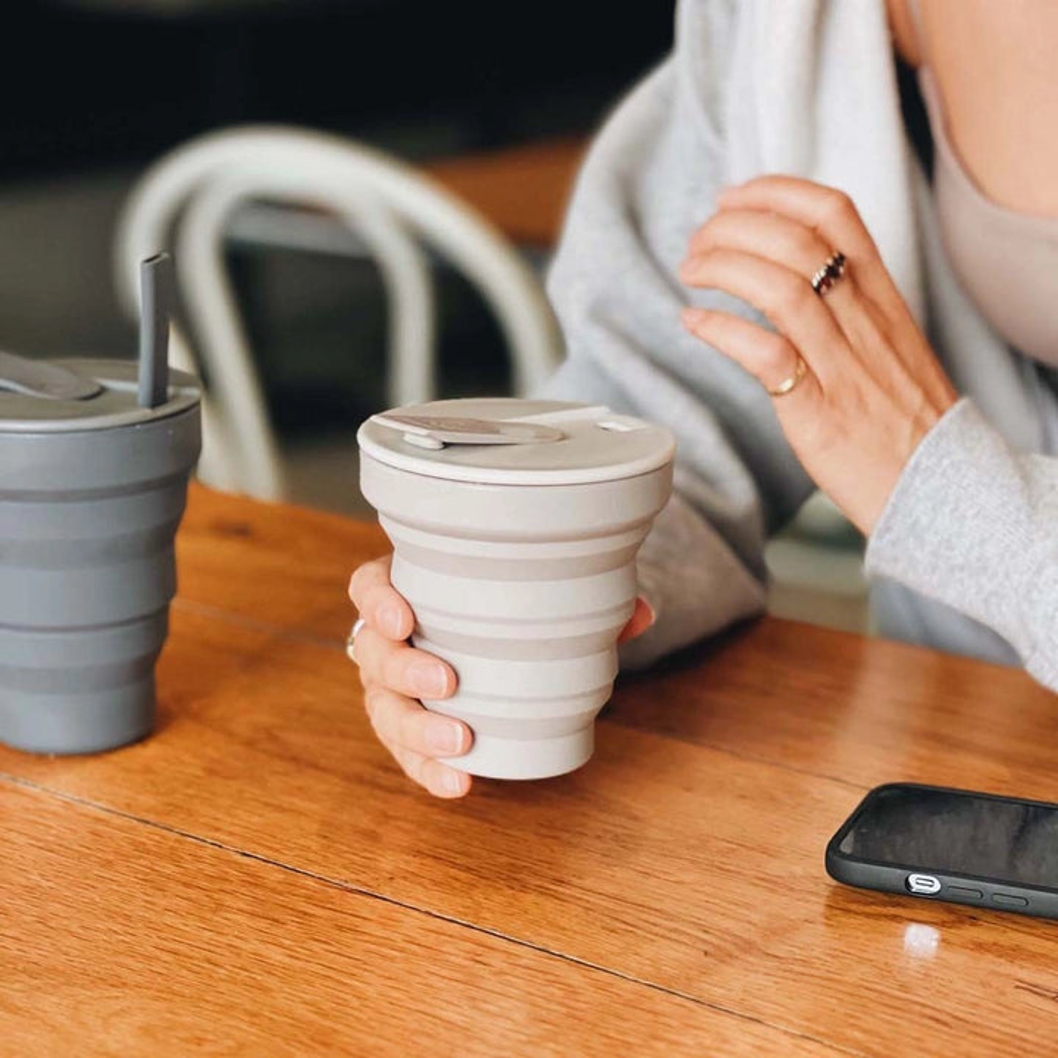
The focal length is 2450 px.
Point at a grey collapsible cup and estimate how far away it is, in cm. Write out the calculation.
Location: (519, 560)
Edge pixels: (501, 398), (540, 778)
Size in the image = √((540 − 501)² + (778 − 398)²) = 382 px
Actual size ≈ 11.9 cm
Distance from the camera = focal length × actual size ÷ size in the image = 2450 × 11.9 ÷ 382 = 76.3 cm
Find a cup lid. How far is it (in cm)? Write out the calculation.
Location: (516, 441)
Edge pixels: (357, 435), (675, 447)
Size in the image = √((675 − 357)² + (447 − 435)²) = 318 px
Actual size ≈ 10.0 cm
Distance from the camera = focal length × actual size ÷ size in the image = 2450 × 10.0 ÷ 318 = 77.0 cm
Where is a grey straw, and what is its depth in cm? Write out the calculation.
Location: (155, 329)
Edge pixels: (152, 407), (156, 254)
Size in the image = √((156 − 152)² + (407 − 254)²) = 153 px
Actual size ≈ 5.1 cm
Distance from the camera = focal length × actual size ÷ size in the image = 2450 × 5.1 ÷ 153 = 81.7 cm
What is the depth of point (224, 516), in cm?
110.1
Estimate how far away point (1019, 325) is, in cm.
103.7
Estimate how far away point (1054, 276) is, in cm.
99.4
